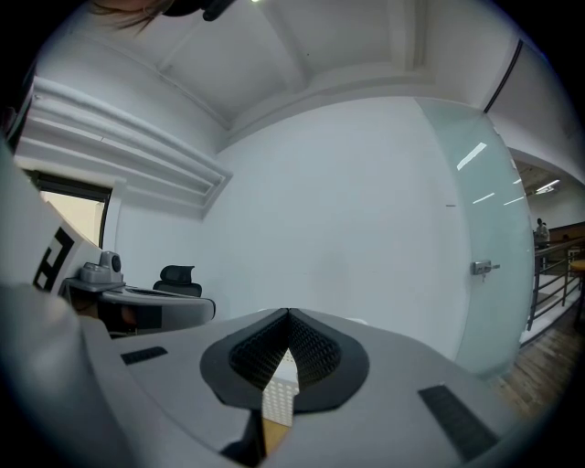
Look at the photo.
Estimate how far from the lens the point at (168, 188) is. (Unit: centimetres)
I'd estimate 114.6 cm.
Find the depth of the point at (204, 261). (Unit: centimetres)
That's 143.2 cm.
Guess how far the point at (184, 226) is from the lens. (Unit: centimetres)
About 132.6 cm from the camera.
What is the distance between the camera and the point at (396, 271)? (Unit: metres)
Estimated at 0.716 m.
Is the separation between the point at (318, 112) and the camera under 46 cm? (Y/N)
N
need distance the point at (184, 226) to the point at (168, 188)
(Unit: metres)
Approximately 0.445 m.
